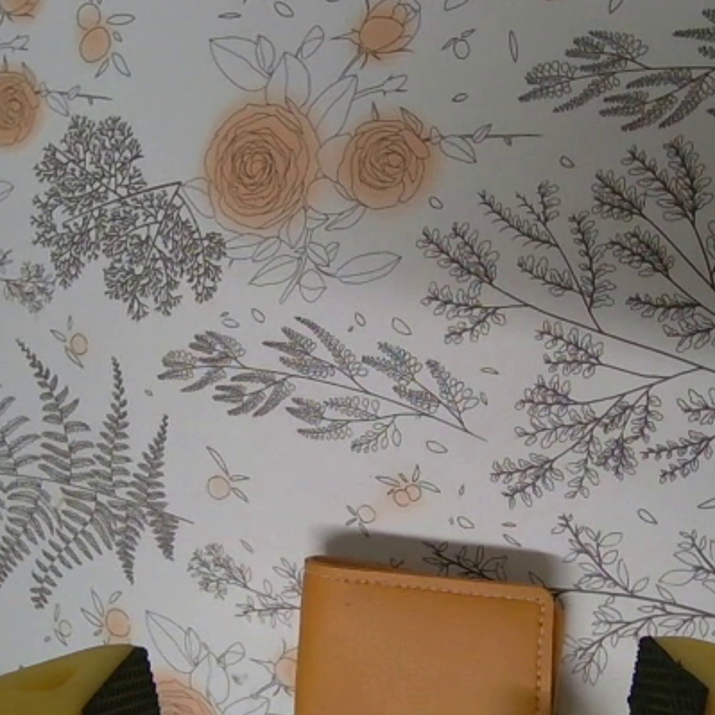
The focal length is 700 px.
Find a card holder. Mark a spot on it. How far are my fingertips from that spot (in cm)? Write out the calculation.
Where the fingertips would meet: pixel (394, 672), depth ≈ 9.3 cm
Card holder: pixel (425, 694), depth ≈ 19.7 cm
Ahead = object depth − fingertip depth = 19.7 − 9.3 = 10.4 cm
Right of the fingertips ≈ 1.0 cm
Down from the fingertips ≈ 4.6 cm
Distance = √(ahead² + right² + down²) = √(10.4² + 1.0² + 4.6²) = 11.4 cm
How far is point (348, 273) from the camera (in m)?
0.21
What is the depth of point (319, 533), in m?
0.22
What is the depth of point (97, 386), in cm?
24.5
